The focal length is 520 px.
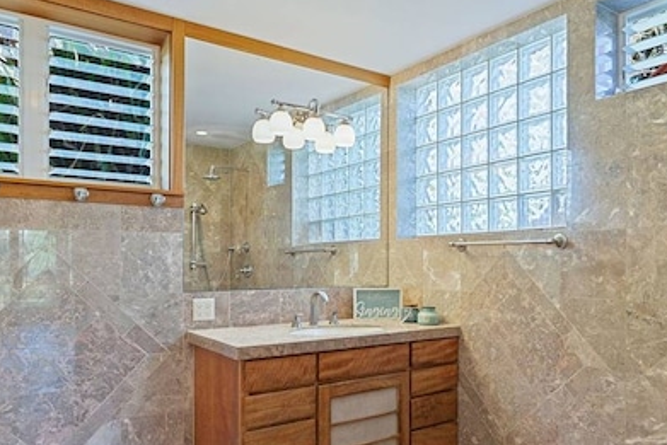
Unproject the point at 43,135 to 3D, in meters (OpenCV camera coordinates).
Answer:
(-1.31, -0.38, 2.39)

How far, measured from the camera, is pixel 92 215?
94.4 inches

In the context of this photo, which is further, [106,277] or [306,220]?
[306,220]

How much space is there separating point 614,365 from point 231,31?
2449 millimetres

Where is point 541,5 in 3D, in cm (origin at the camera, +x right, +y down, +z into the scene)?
(99, -101, 256)

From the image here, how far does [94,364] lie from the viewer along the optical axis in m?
2.34

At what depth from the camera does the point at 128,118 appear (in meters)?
2.63

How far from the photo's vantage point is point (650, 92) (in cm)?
213

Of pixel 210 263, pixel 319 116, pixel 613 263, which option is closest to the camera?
pixel 613 263

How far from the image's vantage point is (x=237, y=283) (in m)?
2.79

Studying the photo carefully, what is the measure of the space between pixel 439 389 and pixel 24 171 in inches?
89.6

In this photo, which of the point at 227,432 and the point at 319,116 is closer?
the point at 227,432

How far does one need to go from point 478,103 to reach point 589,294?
4.10ft

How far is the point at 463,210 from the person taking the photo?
2.98 metres

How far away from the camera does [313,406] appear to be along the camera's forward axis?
7.42 feet

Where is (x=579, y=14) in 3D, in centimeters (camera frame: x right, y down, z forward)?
(110, -92, 242)

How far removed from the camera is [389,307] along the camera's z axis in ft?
10.2

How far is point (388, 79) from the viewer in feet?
11.3

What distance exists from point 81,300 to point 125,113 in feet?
3.10

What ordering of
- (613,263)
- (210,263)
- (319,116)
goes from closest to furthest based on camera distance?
(613,263), (210,263), (319,116)

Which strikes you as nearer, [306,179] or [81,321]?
[81,321]

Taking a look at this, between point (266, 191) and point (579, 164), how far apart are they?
162 cm

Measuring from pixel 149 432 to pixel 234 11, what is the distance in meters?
2.08
